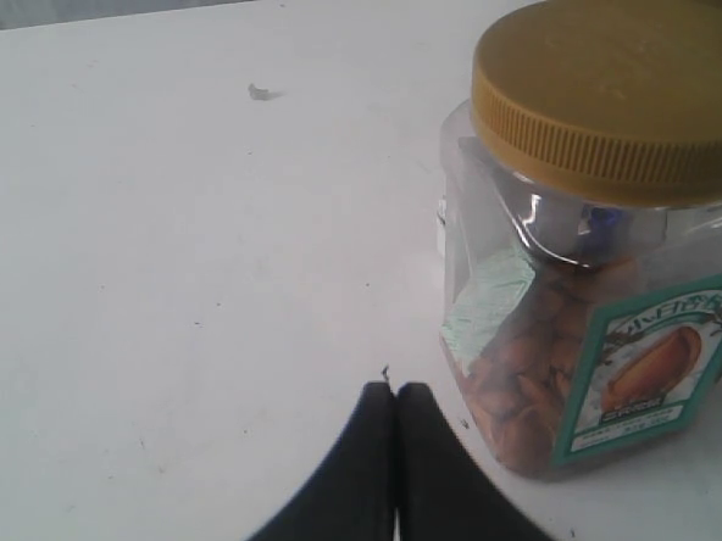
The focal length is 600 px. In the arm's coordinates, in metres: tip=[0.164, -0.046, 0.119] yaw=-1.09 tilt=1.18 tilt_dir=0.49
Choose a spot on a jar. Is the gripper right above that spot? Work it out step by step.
Jar: pixel (611, 152)
Where the gripper would land: below the picture
Gap right in the picture ≈ 0.049 m
Gap up in the picture ≈ 0.053 m
Picture right, in the arm's axes = (cos(yaw), sin(yaw)) = (cos(-1.09), sin(-1.09)) = (0.462, -0.887)
Picture up, in the arm's axes = (-sin(yaw), cos(yaw)) = (0.887, 0.462)
Move = gap right × picture right + gap up × picture up = 0.049 × (0.462, -0.887) + 0.053 × (0.887, 0.462) = (0.070, -0.019) m
Target = tip + move = (0.164, -0.046) + (0.070, -0.019) = (0.234, -0.065) m
Distance to move = √(0.070² + (-0.019)²) = 0.073 m
Lined up (within 0.02 m)? 0.073 ≥ 0.02, so no
